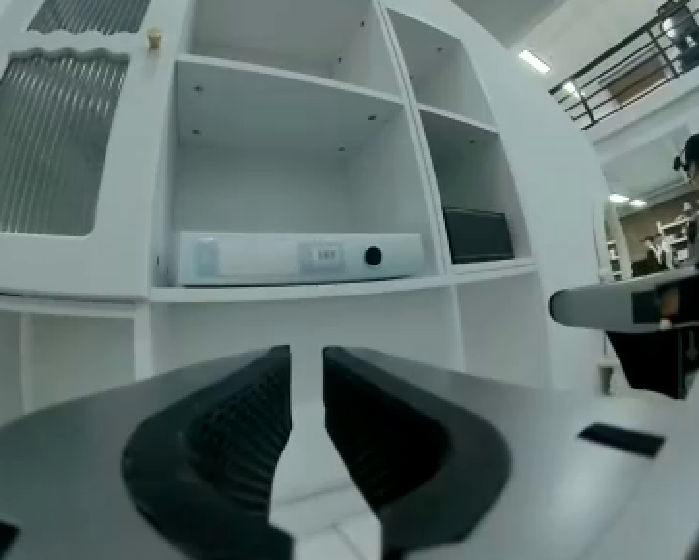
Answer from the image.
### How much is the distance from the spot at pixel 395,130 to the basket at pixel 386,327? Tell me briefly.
I can't spot any basket.

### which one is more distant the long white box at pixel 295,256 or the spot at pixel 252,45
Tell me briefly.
Looks like the spot at pixel 252,45.

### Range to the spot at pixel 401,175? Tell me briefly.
That's 0.499 m.

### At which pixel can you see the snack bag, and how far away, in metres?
This image doesn't seem to have a snack bag in it.

